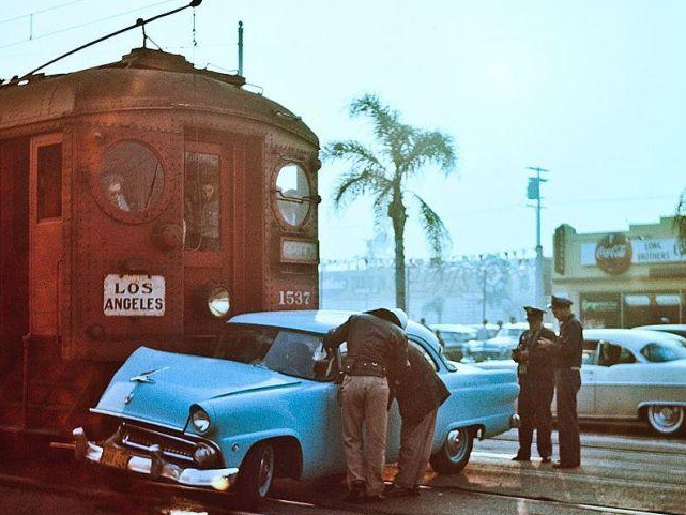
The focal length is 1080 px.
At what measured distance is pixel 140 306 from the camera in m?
10.0

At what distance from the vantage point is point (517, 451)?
12372mm

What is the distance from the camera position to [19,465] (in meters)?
10.5

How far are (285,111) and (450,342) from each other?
29.4 metres

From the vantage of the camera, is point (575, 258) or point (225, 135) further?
point (575, 258)

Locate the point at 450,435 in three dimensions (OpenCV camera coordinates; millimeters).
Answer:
(1007, 1672, 10145)

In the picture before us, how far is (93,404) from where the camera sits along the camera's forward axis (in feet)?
31.9

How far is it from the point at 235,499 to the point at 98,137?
379 centimetres

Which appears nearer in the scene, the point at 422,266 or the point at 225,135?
the point at 225,135

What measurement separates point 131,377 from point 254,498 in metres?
1.46

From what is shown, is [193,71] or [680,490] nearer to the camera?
[680,490]

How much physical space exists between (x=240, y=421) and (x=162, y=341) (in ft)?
7.86

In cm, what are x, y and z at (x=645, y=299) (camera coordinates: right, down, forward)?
(995, 137, 3526)

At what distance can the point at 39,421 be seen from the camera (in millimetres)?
9979

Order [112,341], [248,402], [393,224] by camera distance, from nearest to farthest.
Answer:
[248,402]
[112,341]
[393,224]

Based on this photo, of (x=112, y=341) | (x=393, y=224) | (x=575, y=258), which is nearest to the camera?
(x=112, y=341)

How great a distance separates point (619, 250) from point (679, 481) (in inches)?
1077

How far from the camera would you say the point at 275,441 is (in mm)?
8243

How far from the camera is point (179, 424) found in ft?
25.9

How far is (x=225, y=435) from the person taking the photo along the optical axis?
7.77m

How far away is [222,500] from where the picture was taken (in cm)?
850

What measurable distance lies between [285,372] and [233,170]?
2.82 metres

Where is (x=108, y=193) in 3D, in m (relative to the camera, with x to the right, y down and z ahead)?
(-2.17, -0.59, 10.09)
